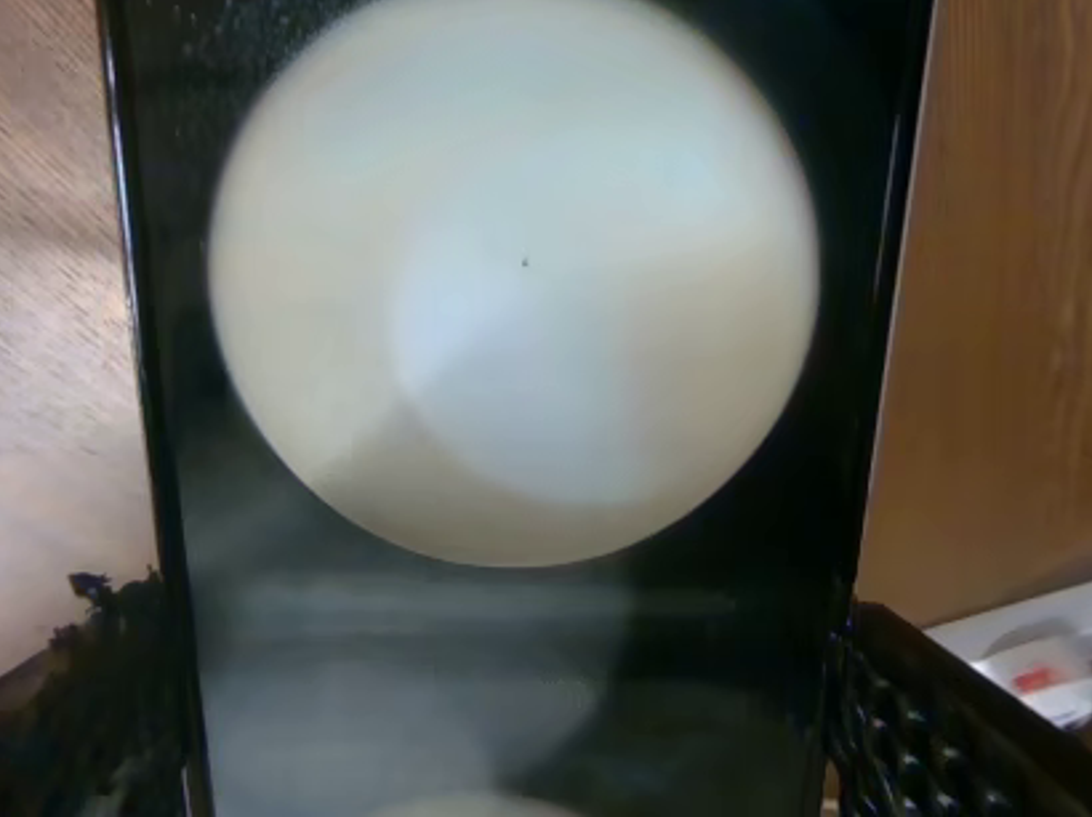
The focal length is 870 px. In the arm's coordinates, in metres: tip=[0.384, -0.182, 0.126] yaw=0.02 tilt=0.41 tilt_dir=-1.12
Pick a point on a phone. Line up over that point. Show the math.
Phone: pixel (589, 685)
Spot straight below the gripper: (514, 645)
Error right in the picture ≈ 0.007 m
Error up in the picture ≈ 0.000 m
Picture right, in the arm's axes = (cos(yaw), sin(yaw)) = (cos(0.02), sin(0.02)) = (1.000, 0.020)
Picture up, in the arm's axes = (-sin(yaw), cos(yaw)) = (-0.020, 1.000)
Move = error right · picture right + error up · picture up = 0.007 · (1.000, 0.020) + 0.000 · (-0.020, 1.000) = (0.007, 0.000) m
Target = tip + move = (0.384, -0.182) + (0.007, 0.000) = (0.391, -0.182) m
Distance to move = √(0.007² + 0.000²) = 0.007 m
Lined up before the move (within 0.02 m)? 0.007 < 0.02, so yes
